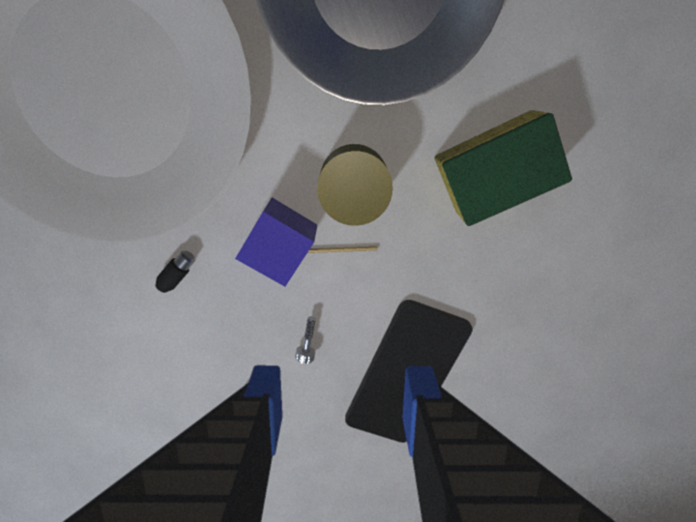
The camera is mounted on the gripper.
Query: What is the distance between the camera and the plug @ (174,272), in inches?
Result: Maybe 15.5 inches.
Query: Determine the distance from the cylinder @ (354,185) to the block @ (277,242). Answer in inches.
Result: Estimated: 2.9 inches.
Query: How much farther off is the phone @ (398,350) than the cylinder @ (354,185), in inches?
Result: Approximately 3.7 inches.
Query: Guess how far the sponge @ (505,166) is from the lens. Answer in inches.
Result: 13.4 inches from the camera.
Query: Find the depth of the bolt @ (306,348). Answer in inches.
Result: 16.9 inches, roughly.
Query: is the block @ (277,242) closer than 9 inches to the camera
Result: no
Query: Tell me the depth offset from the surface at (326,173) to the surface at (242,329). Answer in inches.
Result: By about 3.8 inches.
